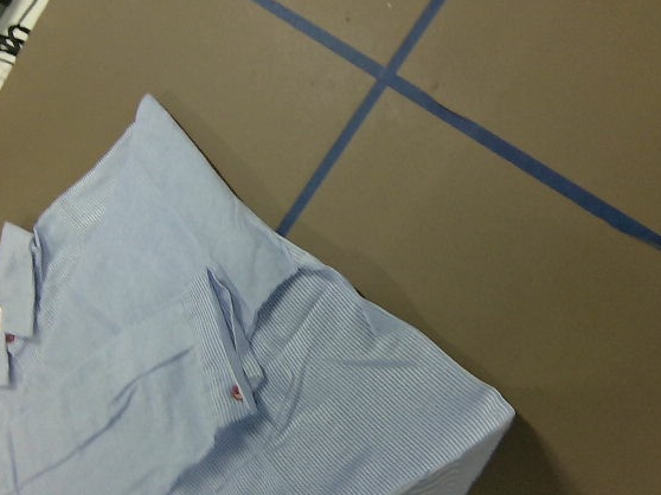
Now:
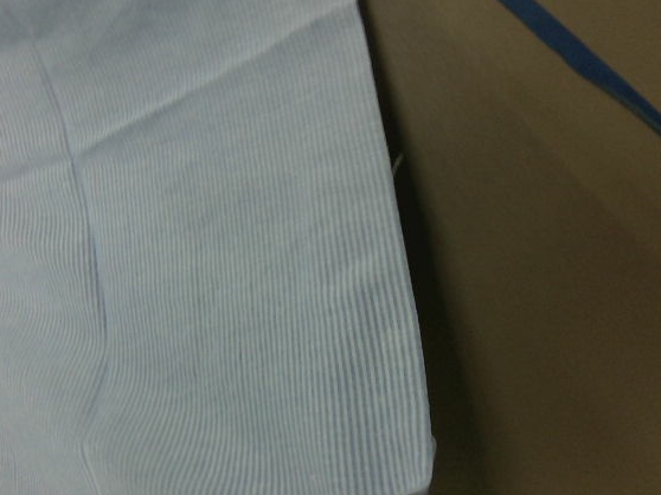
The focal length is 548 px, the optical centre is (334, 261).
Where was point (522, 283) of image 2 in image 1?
[619, 388]
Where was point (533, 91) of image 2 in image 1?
[595, 251]
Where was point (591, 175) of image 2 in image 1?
[652, 304]
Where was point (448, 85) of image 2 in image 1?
[532, 253]
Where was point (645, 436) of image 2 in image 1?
out of view
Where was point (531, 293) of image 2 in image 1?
[627, 395]
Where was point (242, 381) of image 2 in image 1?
hidden
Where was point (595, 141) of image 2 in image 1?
[648, 280]
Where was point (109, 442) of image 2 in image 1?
out of view
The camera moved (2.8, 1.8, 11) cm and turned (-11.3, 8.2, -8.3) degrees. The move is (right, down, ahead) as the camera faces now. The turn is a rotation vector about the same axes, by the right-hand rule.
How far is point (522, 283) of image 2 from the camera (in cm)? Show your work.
In image 1: (619, 388)
Lens distortion: small
Corrected for the turn = (619, 388) rotated by (11.3, -8.2, 8.3) degrees = (507, 305)
Parallax in y = 305 - 283 = 22 px
Pixels from centre = 305 - 261 = 44 px
Depth = (focal length · move down - pixels from centre · move ahead) / parallax = (548 · 1.8 - 44 · 11) / 22 = (986.4 - 484) / 22 = 502.4 / 22 = 22.8 cm
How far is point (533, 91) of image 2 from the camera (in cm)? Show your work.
In image 1: (595, 251)
Lens distortion: small
Corrected for the turn = (595, 251) rotated by (11.3, -8.2, 8.3) degrees = (514, 176)
Parallax in y = 176 - 91 = 85 px
Pixels from centre = 176 - 261 = -85 px
Depth = (focal length · move down - pixels from centre · move ahead) / parallax = (548 · 1.8 - (-85) · 11) / 85 = (986.4 - (-935)) / 85 = 1921.4 / 85 = 22.6 cm
